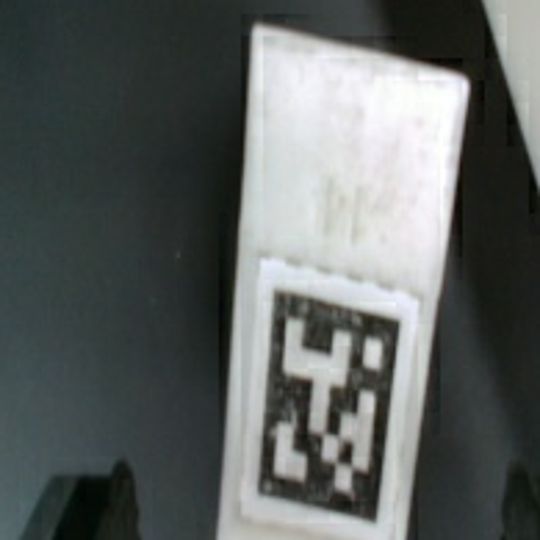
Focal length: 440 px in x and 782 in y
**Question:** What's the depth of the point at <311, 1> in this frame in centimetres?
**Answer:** 8.7

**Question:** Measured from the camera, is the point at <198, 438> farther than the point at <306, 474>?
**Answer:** Yep.

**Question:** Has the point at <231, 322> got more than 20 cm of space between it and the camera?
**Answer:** Nope.

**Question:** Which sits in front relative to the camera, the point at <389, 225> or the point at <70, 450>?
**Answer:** point at <389, 225>

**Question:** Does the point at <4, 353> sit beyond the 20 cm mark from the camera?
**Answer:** Nope.

